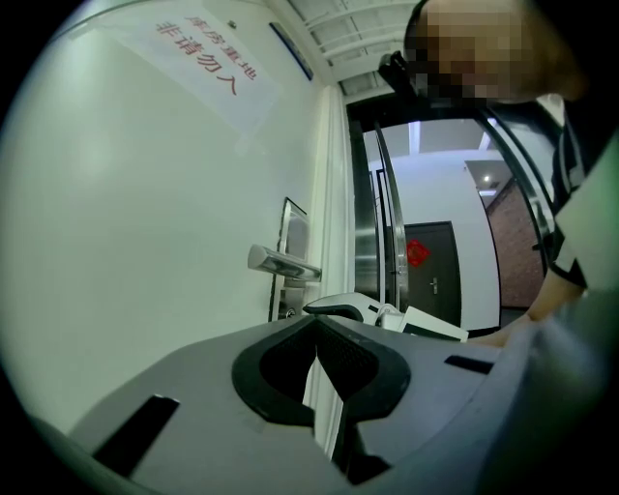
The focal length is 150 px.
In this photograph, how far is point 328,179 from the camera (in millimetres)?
351

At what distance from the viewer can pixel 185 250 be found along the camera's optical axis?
112mm

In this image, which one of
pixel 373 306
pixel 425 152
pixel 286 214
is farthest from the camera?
pixel 425 152

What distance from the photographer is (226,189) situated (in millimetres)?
152

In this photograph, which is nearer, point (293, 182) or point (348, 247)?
point (293, 182)

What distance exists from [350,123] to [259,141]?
108.8 centimetres

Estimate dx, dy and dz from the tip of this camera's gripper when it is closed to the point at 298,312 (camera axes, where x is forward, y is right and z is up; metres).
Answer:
(0.131, -0.031, -0.062)

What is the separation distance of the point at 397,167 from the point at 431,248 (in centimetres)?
225.9

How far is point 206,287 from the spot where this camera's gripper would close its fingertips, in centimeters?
11.8

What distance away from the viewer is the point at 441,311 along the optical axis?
2655 mm

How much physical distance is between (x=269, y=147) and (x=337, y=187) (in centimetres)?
21.7

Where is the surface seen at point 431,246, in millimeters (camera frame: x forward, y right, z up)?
(2918, 2882, 16)

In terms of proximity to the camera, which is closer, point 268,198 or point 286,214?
point 268,198

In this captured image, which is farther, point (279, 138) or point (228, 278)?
point (279, 138)

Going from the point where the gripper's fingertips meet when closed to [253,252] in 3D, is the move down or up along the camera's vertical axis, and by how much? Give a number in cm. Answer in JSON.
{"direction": "up", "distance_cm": 4.8}

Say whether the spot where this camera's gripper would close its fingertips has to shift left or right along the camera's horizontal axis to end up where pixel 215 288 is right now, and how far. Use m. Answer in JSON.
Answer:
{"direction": "left", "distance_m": 0.111}

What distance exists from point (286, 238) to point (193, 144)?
181 mm

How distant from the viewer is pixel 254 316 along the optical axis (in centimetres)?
17.7

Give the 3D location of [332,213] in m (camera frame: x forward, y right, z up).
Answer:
(0.343, 0.050, 0.081)

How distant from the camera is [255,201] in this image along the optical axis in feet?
0.629

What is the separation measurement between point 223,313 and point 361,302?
0.559ft

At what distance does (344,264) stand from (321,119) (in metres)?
0.513

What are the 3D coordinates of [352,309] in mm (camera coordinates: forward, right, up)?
(181, 55, -84)

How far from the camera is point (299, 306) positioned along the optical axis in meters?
0.245

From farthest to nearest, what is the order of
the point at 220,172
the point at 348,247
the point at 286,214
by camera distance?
the point at 348,247
the point at 286,214
the point at 220,172

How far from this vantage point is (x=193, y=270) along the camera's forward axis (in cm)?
11.9

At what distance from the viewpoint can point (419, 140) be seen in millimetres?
2774
